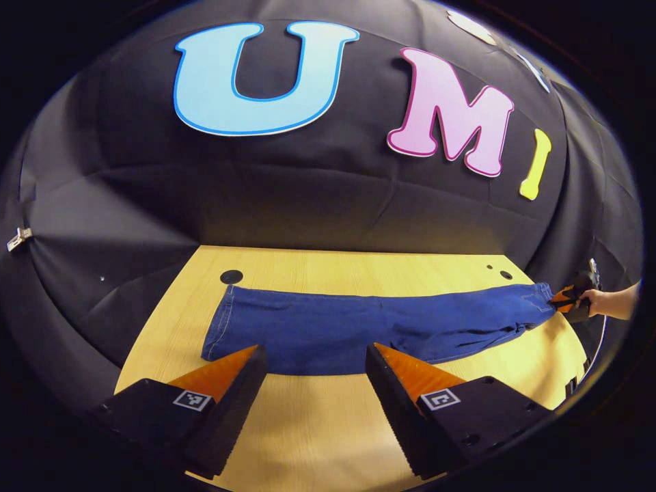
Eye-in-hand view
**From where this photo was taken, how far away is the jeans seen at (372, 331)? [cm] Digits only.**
36.4

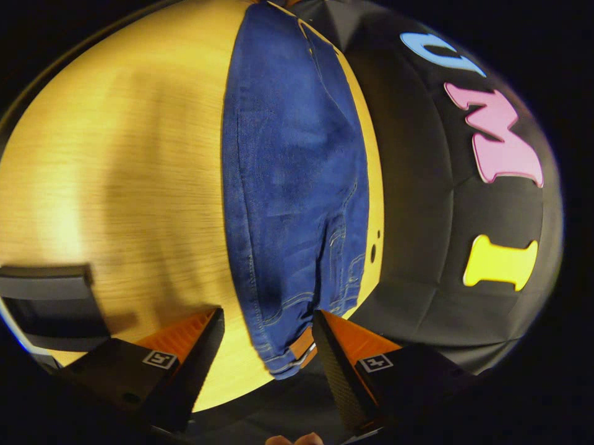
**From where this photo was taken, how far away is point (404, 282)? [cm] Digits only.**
53.2

